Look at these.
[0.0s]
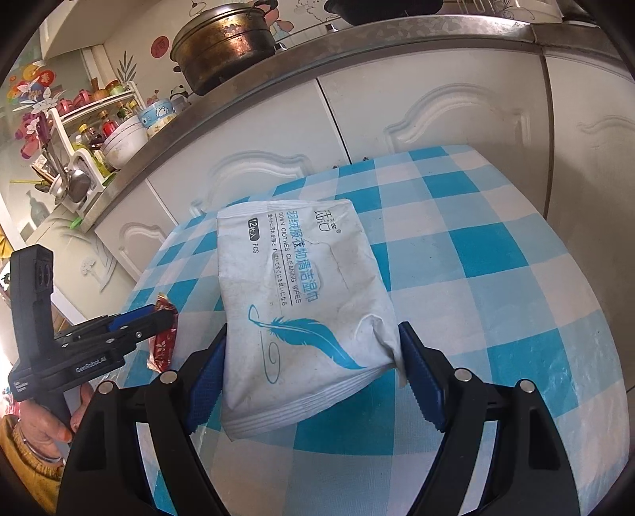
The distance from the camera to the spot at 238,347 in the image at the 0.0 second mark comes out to four inches.
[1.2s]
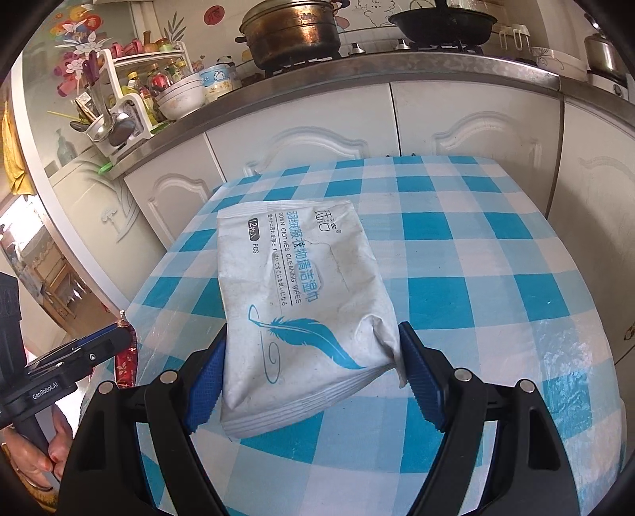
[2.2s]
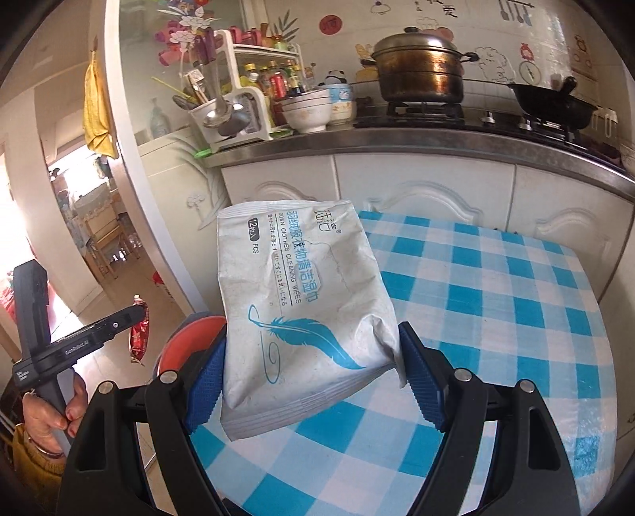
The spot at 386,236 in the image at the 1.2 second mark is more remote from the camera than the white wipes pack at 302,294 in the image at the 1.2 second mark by six inches.
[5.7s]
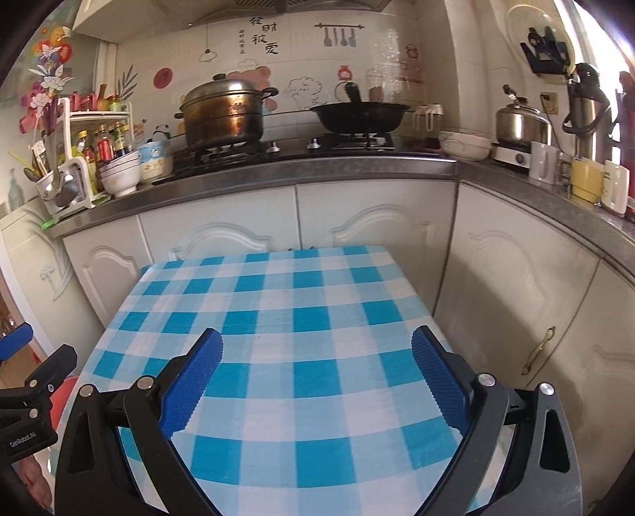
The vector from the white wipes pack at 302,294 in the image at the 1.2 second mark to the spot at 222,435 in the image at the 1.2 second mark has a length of six inches.
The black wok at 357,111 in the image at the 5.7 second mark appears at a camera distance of twenty-two inches.
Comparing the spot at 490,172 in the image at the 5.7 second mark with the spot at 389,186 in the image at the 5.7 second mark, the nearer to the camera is the spot at 490,172 in the image at the 5.7 second mark.
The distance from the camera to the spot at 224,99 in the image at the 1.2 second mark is fifteen inches.
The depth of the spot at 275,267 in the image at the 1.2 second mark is five inches.
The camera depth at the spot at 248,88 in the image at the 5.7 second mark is twenty-one inches.
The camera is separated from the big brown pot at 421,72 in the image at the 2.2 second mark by seventeen inches.
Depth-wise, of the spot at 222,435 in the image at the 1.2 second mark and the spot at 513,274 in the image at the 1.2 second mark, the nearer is the spot at 222,435 in the image at the 1.2 second mark.
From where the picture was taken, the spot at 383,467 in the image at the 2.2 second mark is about seven inches away.
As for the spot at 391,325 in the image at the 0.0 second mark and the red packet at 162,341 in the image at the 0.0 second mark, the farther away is the red packet at 162,341 in the image at the 0.0 second mark.
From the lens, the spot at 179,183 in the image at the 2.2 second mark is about twenty-seven inches away.
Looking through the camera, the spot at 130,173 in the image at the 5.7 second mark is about eighteen inches away.
